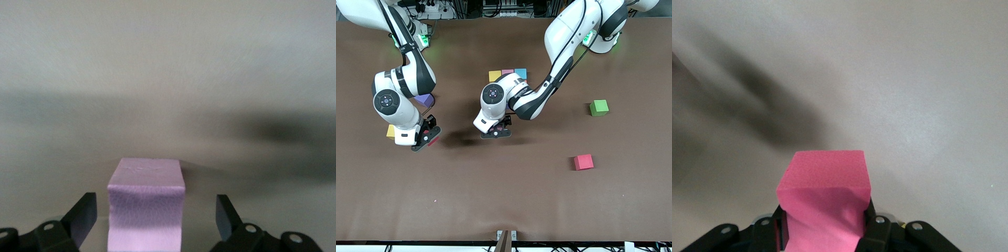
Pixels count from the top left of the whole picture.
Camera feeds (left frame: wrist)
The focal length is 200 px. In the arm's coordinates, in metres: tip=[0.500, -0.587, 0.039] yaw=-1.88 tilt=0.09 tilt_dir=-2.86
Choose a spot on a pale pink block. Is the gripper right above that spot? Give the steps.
Pale pink block: pixel (147, 210)
Where the gripper would land: (156, 205)
Gap right in the picture ≈ -0.007 m
Gap up in the picture ≈ 0.002 m
Picture right, in the arm's axes = (cos(yaw), sin(yaw)) = (cos(-1.88), sin(-1.88)) = (-0.304, -0.953)
Picture up, in the arm's axes = (-sin(yaw), cos(yaw)) = (0.953, -0.304)
Move = gap right * picture right + gap up * picture up = -0.007 * (-0.304, -0.953) + 0.002 * (0.953, -0.304) = (0.004, 0.006) m
New position = tip + move = (0.500, -0.587) + (0.004, 0.006) = (0.504, -0.581) m
Distance to move = sqrt(0.004^2 + 0.006^2) = 0.007 m
Lined up (within 0.02 m)? 0.007 < 0.02, so yes
